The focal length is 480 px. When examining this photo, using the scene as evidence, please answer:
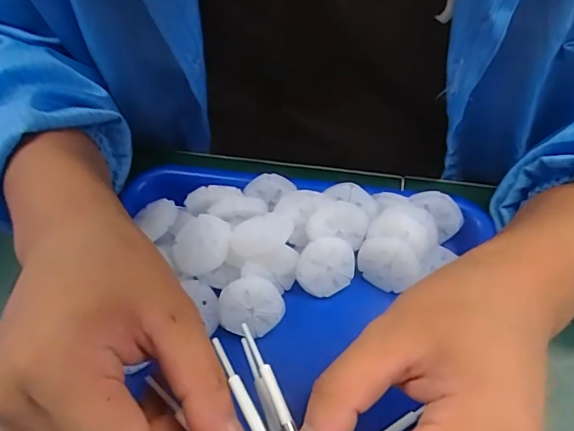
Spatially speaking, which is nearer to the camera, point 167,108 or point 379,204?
point 379,204

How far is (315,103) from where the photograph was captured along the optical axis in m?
0.343

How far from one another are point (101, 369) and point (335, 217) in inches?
6.45

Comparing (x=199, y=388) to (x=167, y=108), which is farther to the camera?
(x=167, y=108)

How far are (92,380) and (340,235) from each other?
17.1 cm

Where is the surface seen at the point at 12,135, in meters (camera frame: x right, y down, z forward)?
(-0.151, -0.044, 0.266)

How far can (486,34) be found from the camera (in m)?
0.237

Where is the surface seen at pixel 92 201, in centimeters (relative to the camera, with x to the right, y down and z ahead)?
(-9.4, -0.7, 23.4)

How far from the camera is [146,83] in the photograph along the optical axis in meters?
0.330

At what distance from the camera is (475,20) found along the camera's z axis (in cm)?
23.6

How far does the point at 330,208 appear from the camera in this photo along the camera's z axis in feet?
0.969

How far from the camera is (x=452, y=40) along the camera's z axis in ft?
0.856

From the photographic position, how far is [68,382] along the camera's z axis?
164 millimetres

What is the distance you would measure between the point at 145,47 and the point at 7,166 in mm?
110

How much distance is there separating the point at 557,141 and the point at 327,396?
19.5 cm

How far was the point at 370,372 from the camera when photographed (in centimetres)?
18.8

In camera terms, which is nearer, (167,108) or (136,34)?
(136,34)

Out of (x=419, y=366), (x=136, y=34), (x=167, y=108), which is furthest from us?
(x=167, y=108)

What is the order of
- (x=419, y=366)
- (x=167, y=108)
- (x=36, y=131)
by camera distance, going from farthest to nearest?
(x=167, y=108) > (x=36, y=131) > (x=419, y=366)

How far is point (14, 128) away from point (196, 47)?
0.113m

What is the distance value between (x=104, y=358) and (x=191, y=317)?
42 mm

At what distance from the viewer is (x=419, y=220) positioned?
0.288m

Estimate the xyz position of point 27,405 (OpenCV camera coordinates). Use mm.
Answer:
(-92, 67, 172)
